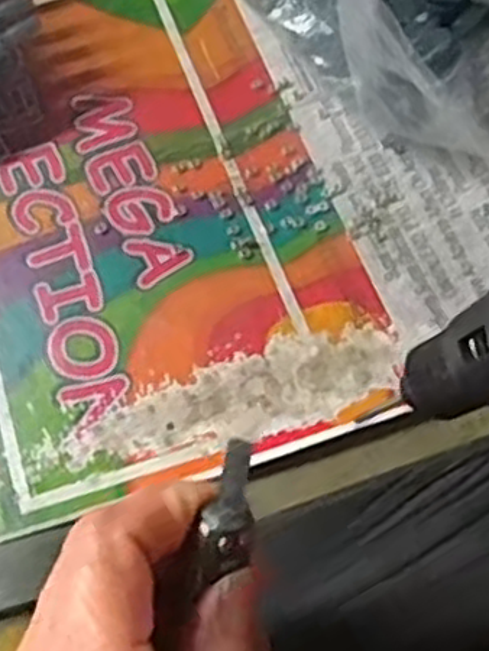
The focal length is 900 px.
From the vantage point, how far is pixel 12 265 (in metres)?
0.323

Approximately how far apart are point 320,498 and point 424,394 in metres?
0.078

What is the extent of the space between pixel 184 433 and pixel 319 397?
1.79 inches

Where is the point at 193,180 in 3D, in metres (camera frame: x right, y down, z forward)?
(-0.020, -0.055, 0.340)

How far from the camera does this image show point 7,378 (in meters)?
0.301

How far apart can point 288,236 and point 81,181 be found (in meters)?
0.082

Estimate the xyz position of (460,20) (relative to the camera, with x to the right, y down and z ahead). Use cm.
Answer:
(8.0, -11.3, 34.2)

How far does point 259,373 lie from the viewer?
30.3 centimetres

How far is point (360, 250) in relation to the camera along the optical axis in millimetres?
326

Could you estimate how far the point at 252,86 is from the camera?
1.176ft

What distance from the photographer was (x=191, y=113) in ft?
1.157

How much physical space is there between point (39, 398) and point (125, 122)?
0.119 meters

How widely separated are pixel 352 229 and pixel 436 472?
94mm

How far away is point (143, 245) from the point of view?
326mm

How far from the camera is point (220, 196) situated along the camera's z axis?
33.7 centimetres

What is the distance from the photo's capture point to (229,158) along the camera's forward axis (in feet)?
1.129

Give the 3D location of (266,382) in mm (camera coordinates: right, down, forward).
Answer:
(7, 19, 301)

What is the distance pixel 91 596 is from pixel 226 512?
40 millimetres
